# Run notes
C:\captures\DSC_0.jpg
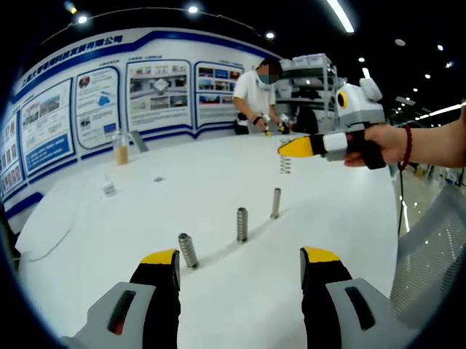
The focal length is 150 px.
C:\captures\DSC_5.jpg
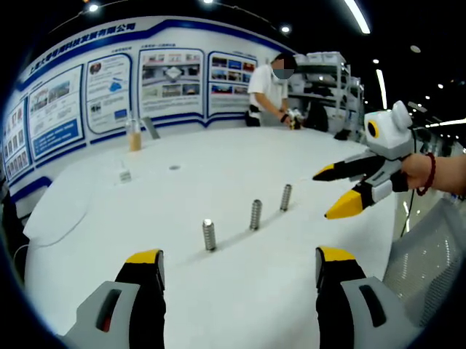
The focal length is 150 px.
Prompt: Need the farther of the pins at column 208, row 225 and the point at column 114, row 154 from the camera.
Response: the point at column 114, row 154

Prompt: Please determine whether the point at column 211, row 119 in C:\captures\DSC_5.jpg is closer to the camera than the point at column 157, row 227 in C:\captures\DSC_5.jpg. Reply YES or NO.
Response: NO

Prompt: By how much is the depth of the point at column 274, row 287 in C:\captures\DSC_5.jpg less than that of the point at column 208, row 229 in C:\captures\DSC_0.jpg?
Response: 9.2 centimetres

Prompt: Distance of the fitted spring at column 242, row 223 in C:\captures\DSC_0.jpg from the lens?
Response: around 20.8 centimetres

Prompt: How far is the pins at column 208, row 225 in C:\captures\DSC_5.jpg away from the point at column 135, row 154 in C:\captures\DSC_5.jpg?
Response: around 66.7 centimetres

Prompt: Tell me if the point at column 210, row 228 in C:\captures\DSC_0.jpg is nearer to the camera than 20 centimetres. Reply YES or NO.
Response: NO

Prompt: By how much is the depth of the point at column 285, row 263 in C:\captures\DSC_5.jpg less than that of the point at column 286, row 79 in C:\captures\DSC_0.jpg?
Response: 235.7 centimetres

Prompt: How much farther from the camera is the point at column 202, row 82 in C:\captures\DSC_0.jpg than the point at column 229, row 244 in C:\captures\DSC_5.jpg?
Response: 177.5 centimetres

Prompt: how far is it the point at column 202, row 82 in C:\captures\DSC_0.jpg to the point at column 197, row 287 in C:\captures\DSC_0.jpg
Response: around 250.1 centimetres

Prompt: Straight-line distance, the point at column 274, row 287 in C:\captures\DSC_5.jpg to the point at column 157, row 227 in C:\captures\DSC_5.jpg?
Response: around 22.0 centimetres

